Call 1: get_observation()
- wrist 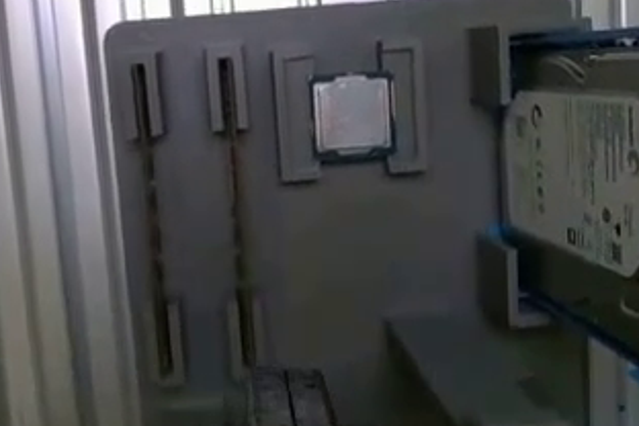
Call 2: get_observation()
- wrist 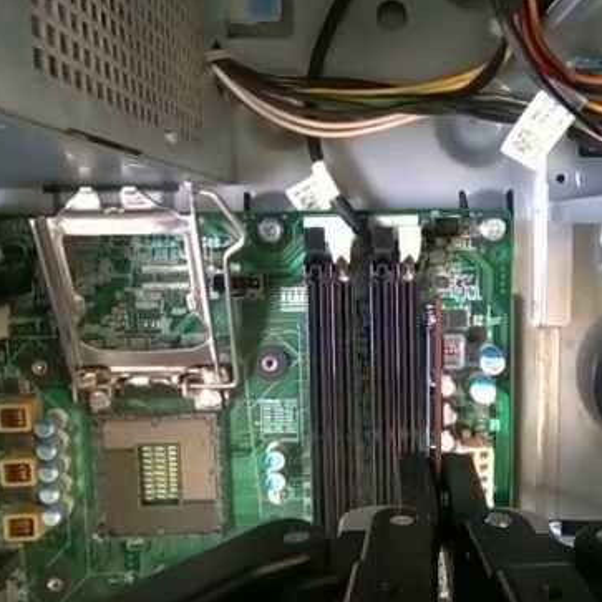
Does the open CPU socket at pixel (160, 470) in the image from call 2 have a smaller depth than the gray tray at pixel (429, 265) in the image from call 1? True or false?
True
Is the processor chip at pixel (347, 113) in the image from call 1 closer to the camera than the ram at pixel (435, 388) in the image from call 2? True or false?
False
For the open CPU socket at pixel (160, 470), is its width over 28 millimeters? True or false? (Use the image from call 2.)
True
